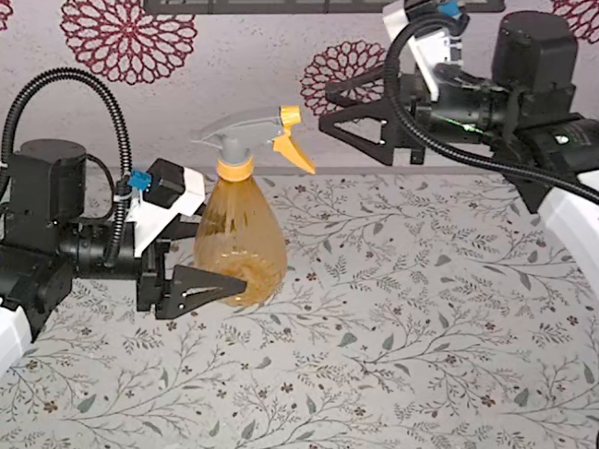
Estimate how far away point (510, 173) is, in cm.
59.5
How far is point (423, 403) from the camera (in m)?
0.96
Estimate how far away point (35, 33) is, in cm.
106.0
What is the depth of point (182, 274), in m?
0.61
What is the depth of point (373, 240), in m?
1.15
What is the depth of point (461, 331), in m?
1.03
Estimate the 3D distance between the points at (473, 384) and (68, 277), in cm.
63.8
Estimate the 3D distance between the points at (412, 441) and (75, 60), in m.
0.77
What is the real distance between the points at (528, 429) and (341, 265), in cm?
35.9
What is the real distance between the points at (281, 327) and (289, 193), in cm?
28.1
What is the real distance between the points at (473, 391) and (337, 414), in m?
0.20
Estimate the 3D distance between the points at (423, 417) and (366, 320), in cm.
16.6
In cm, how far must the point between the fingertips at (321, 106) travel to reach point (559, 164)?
22.8
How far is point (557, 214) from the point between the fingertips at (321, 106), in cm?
24.1
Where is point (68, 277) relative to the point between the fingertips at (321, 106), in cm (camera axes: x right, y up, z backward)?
-23.0, -16.6, 8.8
